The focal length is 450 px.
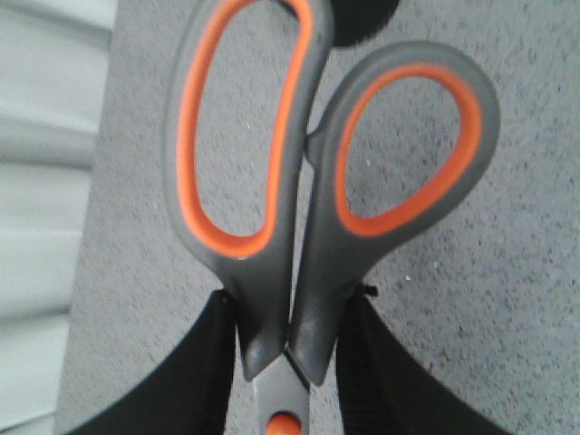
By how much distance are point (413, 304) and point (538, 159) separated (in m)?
0.128

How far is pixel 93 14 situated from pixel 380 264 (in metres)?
0.394

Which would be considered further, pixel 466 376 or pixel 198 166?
pixel 198 166

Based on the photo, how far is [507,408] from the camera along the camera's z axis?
289 mm

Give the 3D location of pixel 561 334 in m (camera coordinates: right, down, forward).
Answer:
(0.167, 0.084, 0.279)

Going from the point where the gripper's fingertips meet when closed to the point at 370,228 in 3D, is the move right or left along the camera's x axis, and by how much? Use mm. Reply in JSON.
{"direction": "right", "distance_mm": 20}

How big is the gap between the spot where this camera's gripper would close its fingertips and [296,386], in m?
0.017

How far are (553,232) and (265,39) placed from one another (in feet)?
0.900

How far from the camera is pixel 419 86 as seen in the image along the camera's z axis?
0.332 meters

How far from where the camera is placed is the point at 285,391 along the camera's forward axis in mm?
119

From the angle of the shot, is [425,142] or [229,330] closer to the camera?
[229,330]

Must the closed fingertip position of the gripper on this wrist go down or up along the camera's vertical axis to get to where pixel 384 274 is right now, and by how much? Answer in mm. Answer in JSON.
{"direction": "down", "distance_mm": 23}

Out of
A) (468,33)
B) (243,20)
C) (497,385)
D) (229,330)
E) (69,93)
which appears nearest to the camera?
(229,330)

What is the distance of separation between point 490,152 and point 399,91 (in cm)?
24.1

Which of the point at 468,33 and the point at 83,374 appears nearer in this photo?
the point at 468,33

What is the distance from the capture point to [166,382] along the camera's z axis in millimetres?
73

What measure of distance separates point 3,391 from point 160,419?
479 mm

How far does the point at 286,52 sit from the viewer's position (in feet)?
1.276

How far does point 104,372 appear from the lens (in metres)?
0.462

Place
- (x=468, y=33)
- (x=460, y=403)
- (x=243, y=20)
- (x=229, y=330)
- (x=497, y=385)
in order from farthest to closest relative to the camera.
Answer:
(x=243, y=20)
(x=468, y=33)
(x=497, y=385)
(x=229, y=330)
(x=460, y=403)

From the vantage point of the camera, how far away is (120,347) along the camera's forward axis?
0.454 metres

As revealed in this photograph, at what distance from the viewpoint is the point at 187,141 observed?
0.109 meters

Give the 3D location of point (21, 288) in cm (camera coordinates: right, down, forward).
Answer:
(-27.4, 9.1, 45.9)

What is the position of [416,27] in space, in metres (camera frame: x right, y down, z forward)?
(0.094, -0.128, 0.336)

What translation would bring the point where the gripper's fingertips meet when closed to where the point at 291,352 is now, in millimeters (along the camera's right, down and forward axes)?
(1, 7, 1)

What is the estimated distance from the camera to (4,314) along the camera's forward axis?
452mm

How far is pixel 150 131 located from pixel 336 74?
0.674ft
